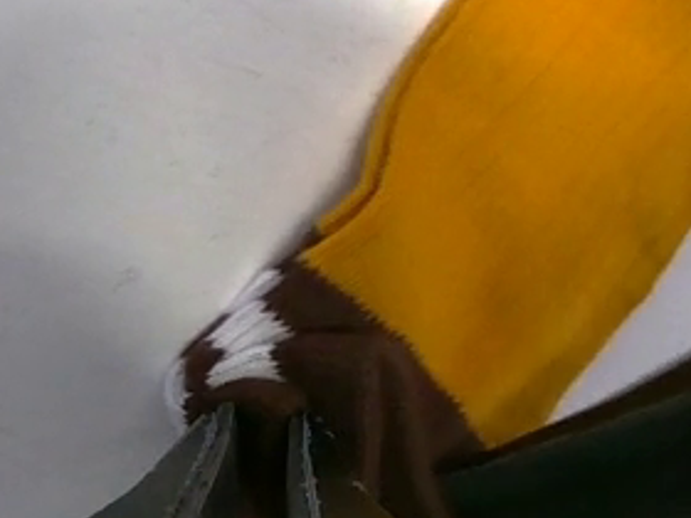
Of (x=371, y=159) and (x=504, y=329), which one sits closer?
(x=371, y=159)

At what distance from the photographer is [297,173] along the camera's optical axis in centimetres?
15.3

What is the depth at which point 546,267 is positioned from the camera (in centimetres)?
18.5

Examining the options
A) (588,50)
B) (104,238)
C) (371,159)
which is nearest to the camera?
(104,238)

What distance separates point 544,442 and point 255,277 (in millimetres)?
57

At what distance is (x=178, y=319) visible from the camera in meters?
0.15

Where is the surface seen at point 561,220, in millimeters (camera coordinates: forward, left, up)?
(184, -40, 7)

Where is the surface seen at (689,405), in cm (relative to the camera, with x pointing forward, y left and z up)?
(15.4, -5.4, -2.3)

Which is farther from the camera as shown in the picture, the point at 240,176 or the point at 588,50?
the point at 588,50

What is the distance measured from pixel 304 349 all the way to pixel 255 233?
0.065ft

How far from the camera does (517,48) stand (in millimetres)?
169

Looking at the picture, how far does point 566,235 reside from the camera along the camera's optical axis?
0.609 feet

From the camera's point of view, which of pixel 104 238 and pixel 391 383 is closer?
pixel 104 238

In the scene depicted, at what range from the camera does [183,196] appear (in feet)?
0.47

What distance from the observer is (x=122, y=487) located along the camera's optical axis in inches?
5.88

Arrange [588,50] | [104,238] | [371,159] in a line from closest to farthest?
[104,238] → [371,159] → [588,50]

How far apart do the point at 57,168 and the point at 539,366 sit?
0.10 metres

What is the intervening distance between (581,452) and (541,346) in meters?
0.03

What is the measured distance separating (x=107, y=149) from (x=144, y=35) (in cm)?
1.6

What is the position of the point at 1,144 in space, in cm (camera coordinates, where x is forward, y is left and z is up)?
(12.5, 4.5, 1.5)

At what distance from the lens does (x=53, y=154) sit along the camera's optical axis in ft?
0.42

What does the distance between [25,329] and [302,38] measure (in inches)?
2.32

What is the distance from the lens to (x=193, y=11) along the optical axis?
135 mm
